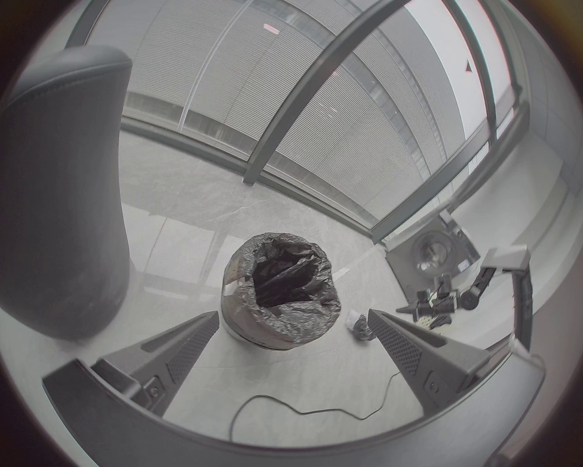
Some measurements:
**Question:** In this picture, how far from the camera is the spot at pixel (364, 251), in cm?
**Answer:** Its depth is about 133.5 centimetres.

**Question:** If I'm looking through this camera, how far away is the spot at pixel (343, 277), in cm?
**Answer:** The spot at pixel (343, 277) sits about 88.3 centimetres away.

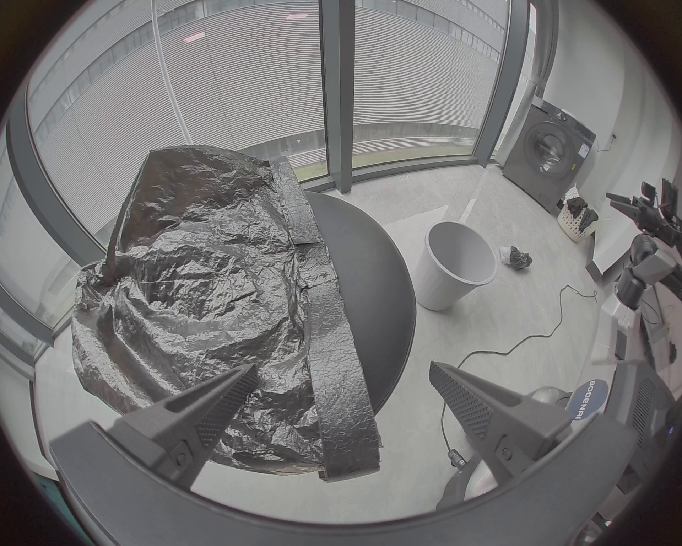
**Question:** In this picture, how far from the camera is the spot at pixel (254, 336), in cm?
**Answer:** Its depth is about 10.8 centimetres.

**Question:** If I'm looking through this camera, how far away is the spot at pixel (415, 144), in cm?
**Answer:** The spot at pixel (415, 144) sits about 104.2 centimetres away.

